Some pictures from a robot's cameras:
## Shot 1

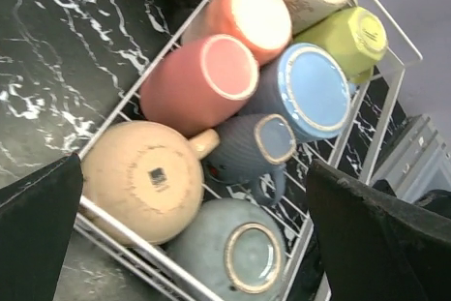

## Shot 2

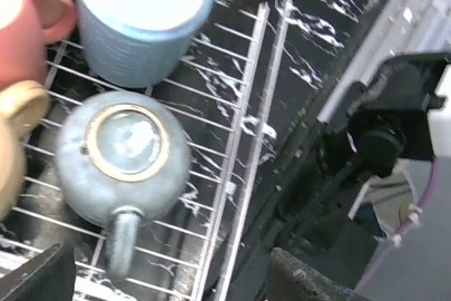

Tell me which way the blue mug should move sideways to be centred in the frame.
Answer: Right
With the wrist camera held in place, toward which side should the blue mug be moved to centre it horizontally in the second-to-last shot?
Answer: Left
